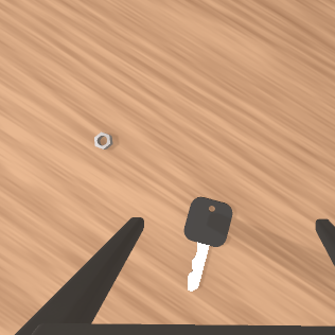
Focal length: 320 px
- measured depth of the nut at (100, 137): 21.7cm.
- camera-to-spot at pixel (185, 43) distance: 21.0cm.
- measured distance the key at (206, 232) to the spot at pixel (334, 45): 15.0cm.
